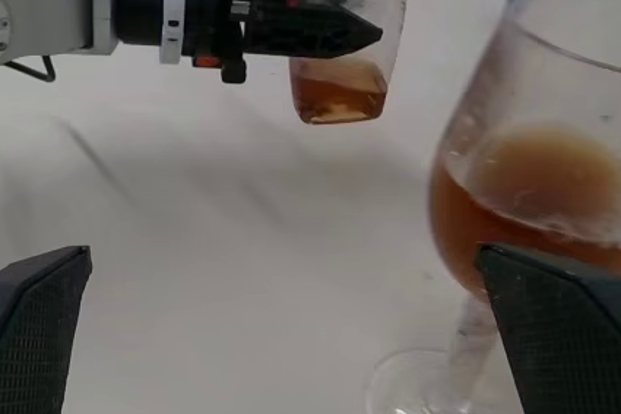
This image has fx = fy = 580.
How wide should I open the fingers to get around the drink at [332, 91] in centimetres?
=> Approx. 5.5 cm.
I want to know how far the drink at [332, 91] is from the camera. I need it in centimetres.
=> Approx. 33.8 cm.
